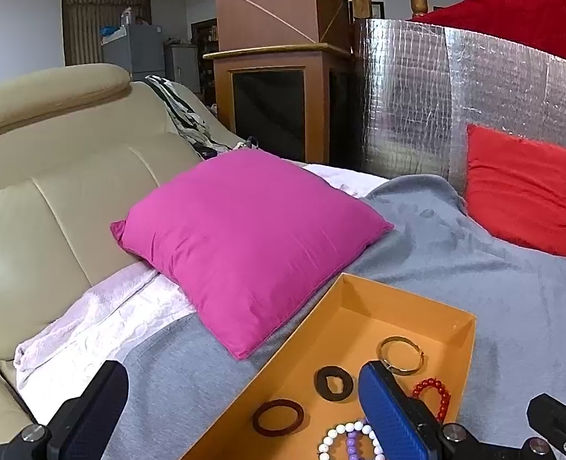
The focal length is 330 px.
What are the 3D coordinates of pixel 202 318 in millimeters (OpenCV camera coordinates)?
(-102, 112, 407)

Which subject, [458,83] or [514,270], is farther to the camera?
[458,83]

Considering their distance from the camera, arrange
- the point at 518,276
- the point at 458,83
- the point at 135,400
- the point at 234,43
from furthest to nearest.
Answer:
the point at 234,43 → the point at 458,83 → the point at 518,276 → the point at 135,400

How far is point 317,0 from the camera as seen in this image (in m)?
0.855

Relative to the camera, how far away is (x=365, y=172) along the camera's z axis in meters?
1.225

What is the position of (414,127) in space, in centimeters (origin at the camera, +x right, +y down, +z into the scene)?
(46.1, -36.4, 106.7)

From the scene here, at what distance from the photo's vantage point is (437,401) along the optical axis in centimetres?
31.8

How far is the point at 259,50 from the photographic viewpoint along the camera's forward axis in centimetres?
96.6

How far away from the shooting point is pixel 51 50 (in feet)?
9.637

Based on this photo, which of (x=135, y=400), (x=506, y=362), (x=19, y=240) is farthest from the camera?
(x=19, y=240)

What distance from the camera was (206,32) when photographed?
473.9 centimetres

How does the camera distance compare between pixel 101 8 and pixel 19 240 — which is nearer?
pixel 19 240

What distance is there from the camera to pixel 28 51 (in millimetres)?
2667

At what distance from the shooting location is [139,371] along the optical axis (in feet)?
1.195

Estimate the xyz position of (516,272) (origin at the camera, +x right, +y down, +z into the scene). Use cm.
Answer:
(50.6, 6.8, 58.6)

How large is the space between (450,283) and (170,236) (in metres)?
0.484

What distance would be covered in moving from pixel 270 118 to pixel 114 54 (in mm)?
3777

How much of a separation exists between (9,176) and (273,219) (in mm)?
522

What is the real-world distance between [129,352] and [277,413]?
0.218m

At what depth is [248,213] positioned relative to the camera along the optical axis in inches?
19.69

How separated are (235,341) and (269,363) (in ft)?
0.236

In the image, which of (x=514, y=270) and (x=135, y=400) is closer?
(x=135, y=400)

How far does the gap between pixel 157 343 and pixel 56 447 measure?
1.268 ft
